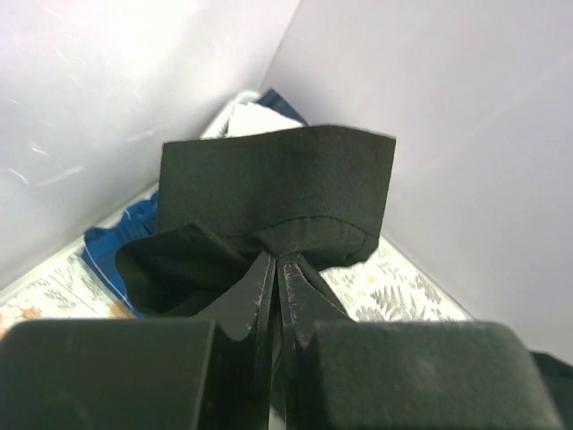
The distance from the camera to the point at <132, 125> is 475 millimeters.
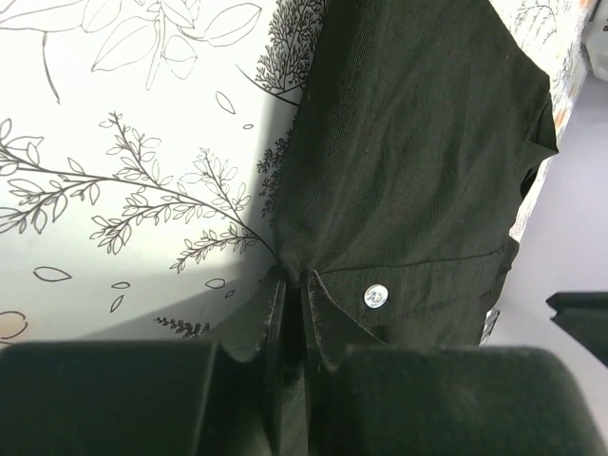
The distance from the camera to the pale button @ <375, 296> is 201 millimeters.
